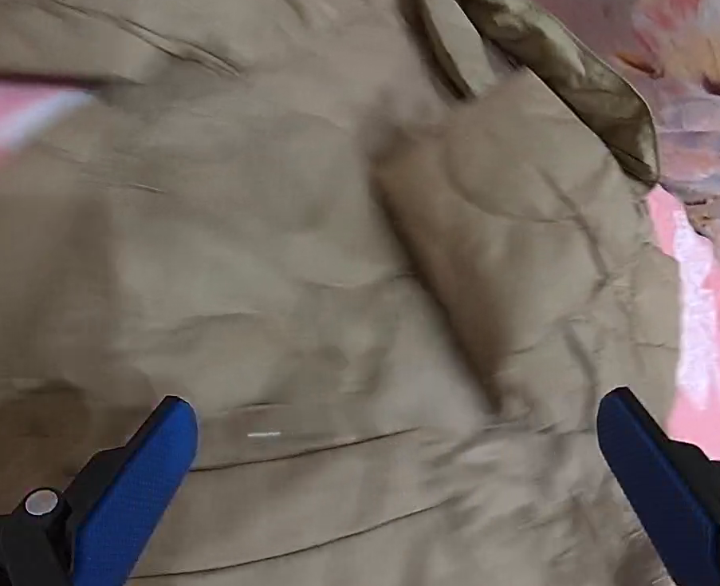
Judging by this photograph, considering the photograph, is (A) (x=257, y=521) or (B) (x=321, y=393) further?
(B) (x=321, y=393)

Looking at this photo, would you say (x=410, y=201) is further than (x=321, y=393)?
Yes

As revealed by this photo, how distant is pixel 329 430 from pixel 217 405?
0.150ft

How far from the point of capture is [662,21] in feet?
1.16

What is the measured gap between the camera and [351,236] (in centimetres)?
22.4

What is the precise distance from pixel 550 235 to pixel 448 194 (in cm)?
5.3

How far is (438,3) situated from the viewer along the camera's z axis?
29.8 centimetres

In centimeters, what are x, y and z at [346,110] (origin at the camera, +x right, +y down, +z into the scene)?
(-0.8, -9.7, 24.8)

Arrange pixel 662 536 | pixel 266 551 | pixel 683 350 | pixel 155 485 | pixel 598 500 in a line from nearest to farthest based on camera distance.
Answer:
pixel 662 536, pixel 155 485, pixel 266 551, pixel 598 500, pixel 683 350

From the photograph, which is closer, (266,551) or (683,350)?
(266,551)

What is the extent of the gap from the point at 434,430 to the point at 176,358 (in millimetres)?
115

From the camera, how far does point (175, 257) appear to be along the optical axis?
6.67 inches

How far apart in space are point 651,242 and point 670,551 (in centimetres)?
41.6

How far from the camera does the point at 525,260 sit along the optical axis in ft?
0.71

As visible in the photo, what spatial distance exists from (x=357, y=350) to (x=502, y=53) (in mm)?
302

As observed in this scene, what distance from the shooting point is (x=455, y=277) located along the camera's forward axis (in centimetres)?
22.7

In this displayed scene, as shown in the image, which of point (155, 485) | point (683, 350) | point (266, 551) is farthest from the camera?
point (683, 350)

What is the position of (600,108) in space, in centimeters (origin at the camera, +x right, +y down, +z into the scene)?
(20.6, -15.6, 36.3)

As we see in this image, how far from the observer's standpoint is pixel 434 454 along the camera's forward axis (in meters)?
0.21

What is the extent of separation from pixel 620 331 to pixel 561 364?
0.09m

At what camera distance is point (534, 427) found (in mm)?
252

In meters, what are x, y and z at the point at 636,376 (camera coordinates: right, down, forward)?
(0.217, 0.071, 0.341)

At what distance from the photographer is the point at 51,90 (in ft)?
0.58
